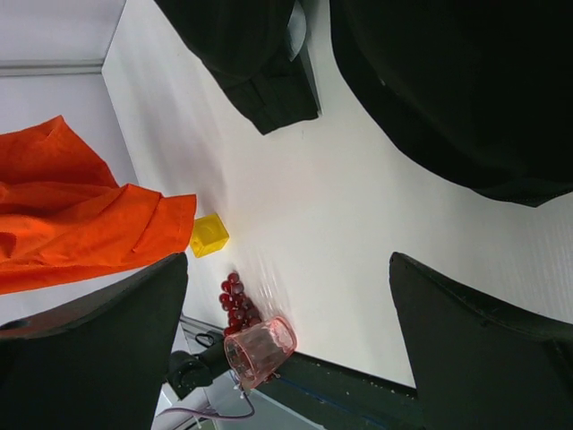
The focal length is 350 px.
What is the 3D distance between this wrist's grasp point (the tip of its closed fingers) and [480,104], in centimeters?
12.1

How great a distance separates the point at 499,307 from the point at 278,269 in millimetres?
464

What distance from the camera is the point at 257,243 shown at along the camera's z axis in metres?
0.56

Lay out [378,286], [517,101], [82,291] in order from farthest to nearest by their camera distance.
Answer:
[82,291]
[378,286]
[517,101]

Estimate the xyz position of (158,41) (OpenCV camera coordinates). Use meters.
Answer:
(-0.239, -0.319, 0.630)

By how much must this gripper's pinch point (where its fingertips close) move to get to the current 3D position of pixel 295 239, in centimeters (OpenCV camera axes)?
(0.7, 1.4, 33.4)

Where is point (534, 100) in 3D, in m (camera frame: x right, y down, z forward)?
(0.123, -0.059, 0.175)

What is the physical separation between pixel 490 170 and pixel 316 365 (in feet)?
1.39

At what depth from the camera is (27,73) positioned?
848 millimetres

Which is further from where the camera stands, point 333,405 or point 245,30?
point 333,405

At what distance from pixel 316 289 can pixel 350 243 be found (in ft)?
0.35

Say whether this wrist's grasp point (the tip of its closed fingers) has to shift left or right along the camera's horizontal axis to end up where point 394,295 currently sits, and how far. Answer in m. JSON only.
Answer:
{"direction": "right", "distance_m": 0.043}

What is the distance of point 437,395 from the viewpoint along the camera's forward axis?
0.10 metres

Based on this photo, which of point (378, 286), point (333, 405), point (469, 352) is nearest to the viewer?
point (469, 352)

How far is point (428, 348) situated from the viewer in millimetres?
105

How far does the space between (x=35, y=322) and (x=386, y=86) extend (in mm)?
234

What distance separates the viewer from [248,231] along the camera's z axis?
0.58 m

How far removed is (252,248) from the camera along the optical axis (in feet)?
1.90

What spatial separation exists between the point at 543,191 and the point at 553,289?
4.26 inches

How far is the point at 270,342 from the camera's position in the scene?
1.764ft

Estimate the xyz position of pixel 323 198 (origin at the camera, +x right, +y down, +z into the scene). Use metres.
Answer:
(0.039, -0.023, 0.417)

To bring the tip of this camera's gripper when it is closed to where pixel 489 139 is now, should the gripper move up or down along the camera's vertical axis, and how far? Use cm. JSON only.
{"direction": "up", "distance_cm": 5.7}

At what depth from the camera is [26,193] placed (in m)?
0.43

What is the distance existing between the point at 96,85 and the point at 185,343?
77.0cm

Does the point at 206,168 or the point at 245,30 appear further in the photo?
the point at 206,168

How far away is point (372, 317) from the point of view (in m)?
0.41

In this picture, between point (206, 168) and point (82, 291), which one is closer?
point (206, 168)
